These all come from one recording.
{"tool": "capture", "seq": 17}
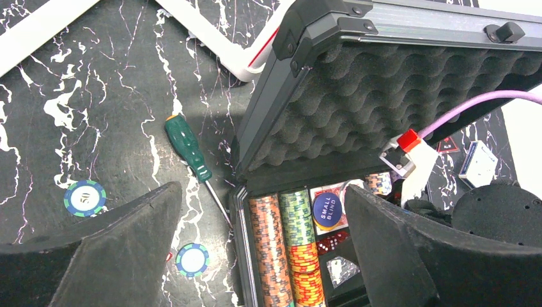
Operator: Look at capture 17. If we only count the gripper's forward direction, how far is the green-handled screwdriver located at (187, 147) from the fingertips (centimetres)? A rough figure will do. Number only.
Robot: 14
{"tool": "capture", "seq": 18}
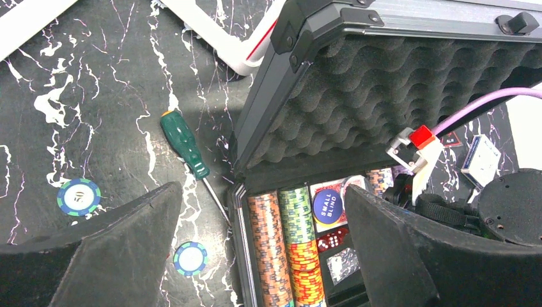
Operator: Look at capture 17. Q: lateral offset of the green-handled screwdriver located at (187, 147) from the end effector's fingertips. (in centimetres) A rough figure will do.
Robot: 9 left
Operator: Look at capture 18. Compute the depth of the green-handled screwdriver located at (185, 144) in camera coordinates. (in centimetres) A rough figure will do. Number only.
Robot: 32
